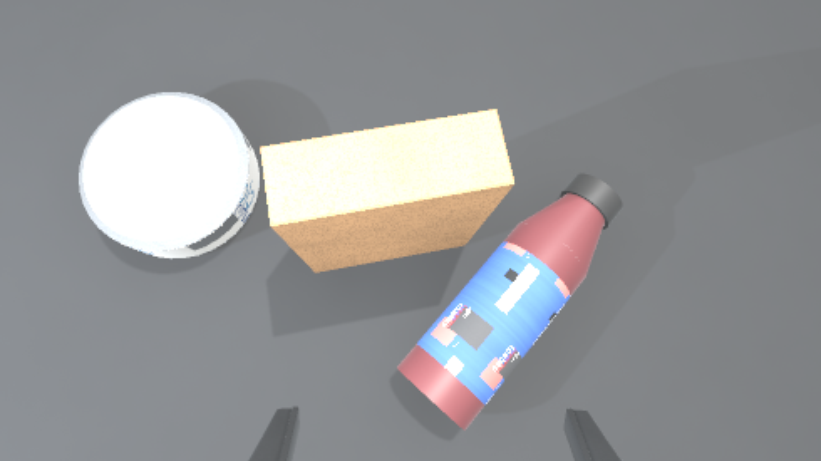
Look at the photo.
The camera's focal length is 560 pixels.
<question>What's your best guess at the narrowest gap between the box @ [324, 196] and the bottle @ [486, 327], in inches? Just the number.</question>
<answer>0.5</answer>
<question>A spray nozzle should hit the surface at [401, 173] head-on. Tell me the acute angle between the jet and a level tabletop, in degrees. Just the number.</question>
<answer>90</answer>
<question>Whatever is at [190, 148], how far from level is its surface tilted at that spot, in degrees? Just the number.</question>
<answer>0</answer>
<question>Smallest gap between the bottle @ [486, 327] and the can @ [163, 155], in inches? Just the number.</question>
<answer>4.4</answer>
